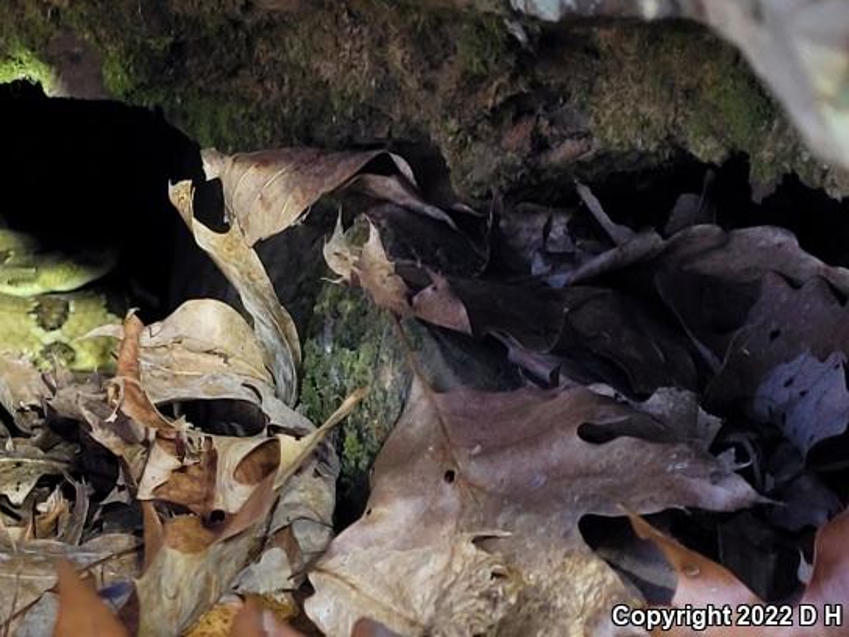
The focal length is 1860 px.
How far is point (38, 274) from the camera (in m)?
0.894
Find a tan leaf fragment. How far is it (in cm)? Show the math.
Position in the image: (250, 292)
Endpoints: (183, 181), (295, 394)
Span in pixels = sqrt((295 - 183)^2 + (394 - 181)^2) = 241 px
Real span ≈ 8.5 cm
Depth = focal length * real span / span in pixels = 1860 * 8.5 / 241 = 65.6 cm
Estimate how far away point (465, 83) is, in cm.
61.2
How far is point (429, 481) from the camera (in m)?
0.563
